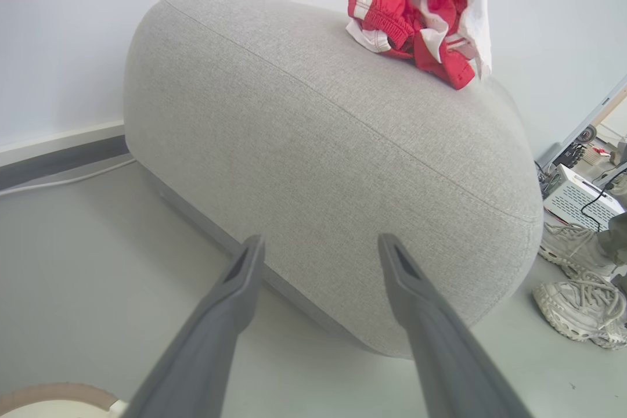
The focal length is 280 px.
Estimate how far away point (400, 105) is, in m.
0.291
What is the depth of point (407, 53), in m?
0.368
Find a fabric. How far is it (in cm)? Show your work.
Location: (431, 31)
Opposite edges: (360, 44), (490, 44)
Span in the image = 490 − 360 = 130 px
Actual span ≈ 15.9 cm
Distance = focal length × actual span ÷ span in the image = 280 × 15.9 ÷ 130 = 34.2 cm
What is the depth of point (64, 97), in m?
0.444
